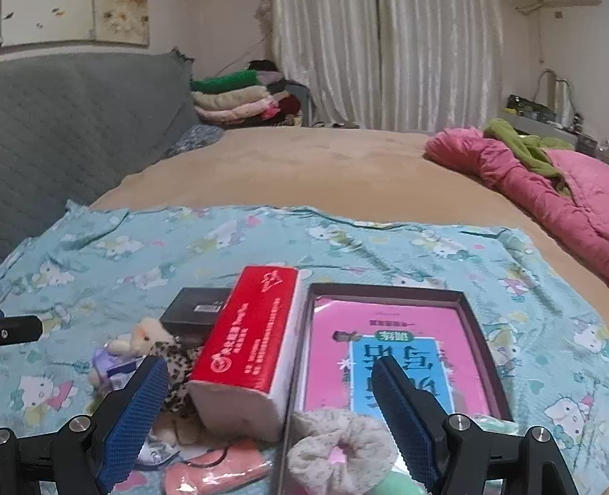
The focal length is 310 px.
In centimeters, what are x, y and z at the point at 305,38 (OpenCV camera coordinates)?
(6.1, -191.6, 235.6)

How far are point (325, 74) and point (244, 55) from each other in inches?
29.41

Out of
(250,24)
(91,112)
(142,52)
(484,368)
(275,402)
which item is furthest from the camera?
(250,24)

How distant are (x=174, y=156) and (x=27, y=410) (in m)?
1.274

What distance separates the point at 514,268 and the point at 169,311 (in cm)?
58.6

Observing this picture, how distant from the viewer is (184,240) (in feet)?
1.971

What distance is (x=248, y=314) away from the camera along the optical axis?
29.2 centimetres

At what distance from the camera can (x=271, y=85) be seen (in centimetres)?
224.1

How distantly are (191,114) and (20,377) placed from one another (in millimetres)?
1762

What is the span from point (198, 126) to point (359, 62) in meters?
1.682

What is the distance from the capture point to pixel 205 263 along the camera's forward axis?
533 mm

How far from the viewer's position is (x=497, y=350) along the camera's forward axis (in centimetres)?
33.7

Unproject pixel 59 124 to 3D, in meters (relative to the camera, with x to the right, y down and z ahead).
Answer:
(-0.762, -0.423, 0.702)

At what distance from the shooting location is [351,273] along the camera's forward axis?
0.504 m

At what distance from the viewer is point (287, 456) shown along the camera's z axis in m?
0.204

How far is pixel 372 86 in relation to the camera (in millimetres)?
2548

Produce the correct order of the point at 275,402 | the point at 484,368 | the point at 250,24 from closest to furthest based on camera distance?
1. the point at 275,402
2. the point at 484,368
3. the point at 250,24

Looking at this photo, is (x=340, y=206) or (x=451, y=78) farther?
(x=451, y=78)

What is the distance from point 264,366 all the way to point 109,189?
3.415 ft

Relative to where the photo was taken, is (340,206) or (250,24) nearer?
(340,206)

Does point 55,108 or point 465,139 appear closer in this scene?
point 55,108

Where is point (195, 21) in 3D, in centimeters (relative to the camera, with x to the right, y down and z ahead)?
(-90.7, -209.8, 212.9)

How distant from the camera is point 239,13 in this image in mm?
2220
